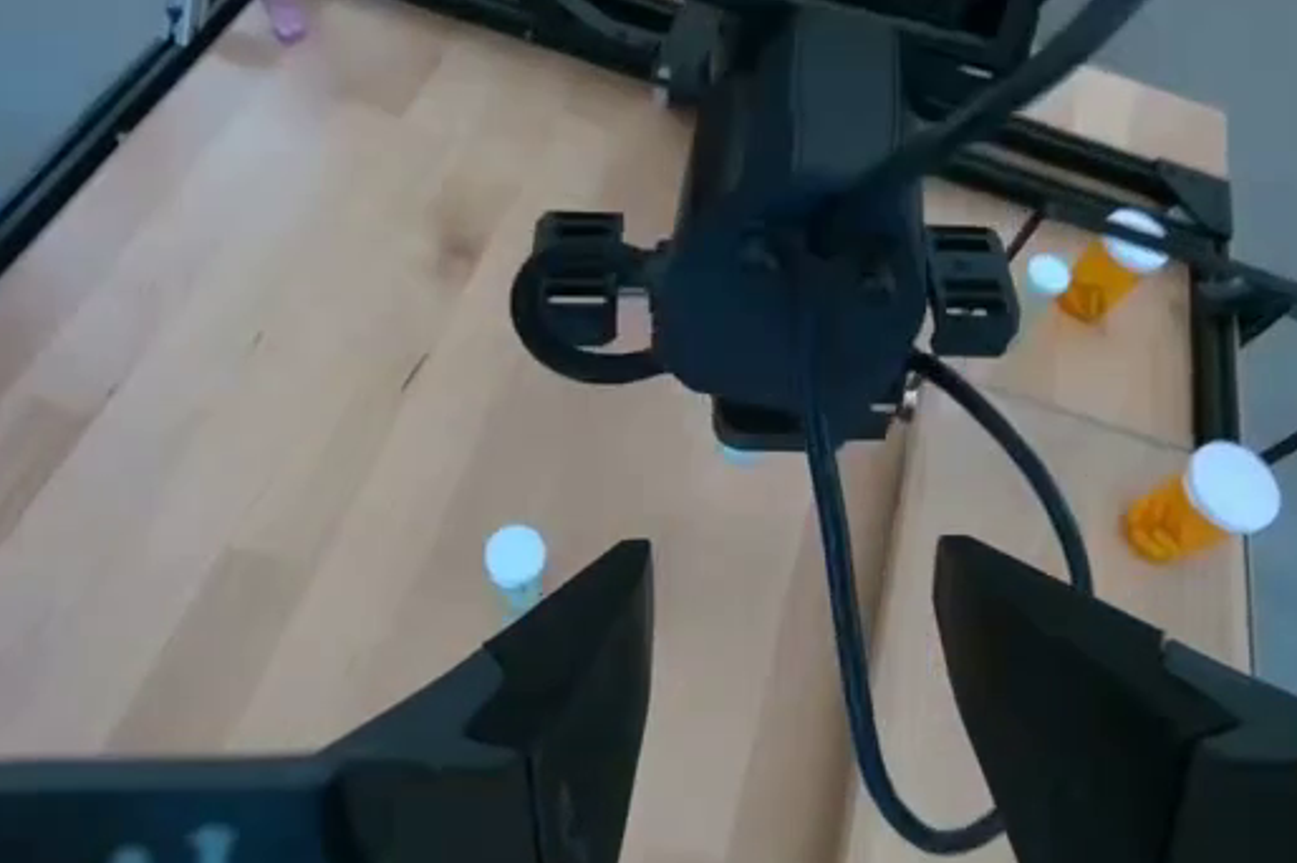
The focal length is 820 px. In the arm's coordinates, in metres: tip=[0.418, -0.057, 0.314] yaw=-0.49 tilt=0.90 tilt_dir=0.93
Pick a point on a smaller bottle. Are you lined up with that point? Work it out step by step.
Smaller bottle: pixel (513, 553)
Where the gripper would land if it went straight down: (624, 807)
Offset right in the image ≈ -0.060 m
Offset up in the image ≈ 0.098 m
Image right, in the arm's axes = (cos(yaw), sin(yaw)) = (cos(-0.49), sin(-0.49)) = (0.882, -0.471)
Image up, in the arm's axes = (-sin(yaw), cos(yaw)) = (0.471, 0.882)
Move = offset right · image right + offset up · image up = -0.060 · (0.882, -0.471) + 0.098 · (0.471, 0.882) = (-0.007, 0.115) m
Goal = tip + move = (0.418, -0.057) + (-0.007, 0.115) = (0.411, 0.058) m
Distance to move = √((-0.007)² + 0.115²) = 0.115 m
Lined up (within 0.02 m)? 0.115 ≥ 0.02, so no
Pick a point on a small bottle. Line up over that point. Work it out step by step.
Small bottle: pixel (1214, 503)
Where the gripper would land if it went straight down: (624, 807)
Offset right in the image ≈ 0.268 m
Offset up in the image ≈ 0.126 m
Image right, in the arm's axes = (cos(yaw), sin(yaw)) = (cos(-0.49), sin(-0.49)) = (0.882, -0.471)
Image up, in the arm's axes = (-sin(yaw), cos(yaw)) = (0.471, 0.882)
Move = offset right · image right + offset up · image up = 0.268 · (0.882, -0.471) + 0.126 · (0.471, 0.882) = (0.296, -0.015) m
Goal = tip + move = (0.418, -0.057) + (0.296, -0.015) = (0.714, -0.072) m
Distance to move = √(0.296² + (-0.015)²) = 0.296 m
Already lined up (within 0.02 m)? 0.296 ≥ 0.02, so no
